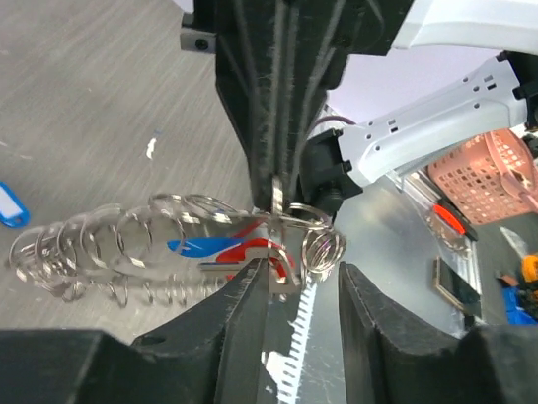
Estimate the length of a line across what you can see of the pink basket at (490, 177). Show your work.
True size ≈ 23.8 cm
Edges: (454, 203), (534, 163)
Size in the image = sqrt((534 - 454)^2 + (203 - 163)^2) = 89 px
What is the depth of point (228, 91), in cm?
17.5
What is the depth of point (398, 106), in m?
0.76
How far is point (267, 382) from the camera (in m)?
0.44
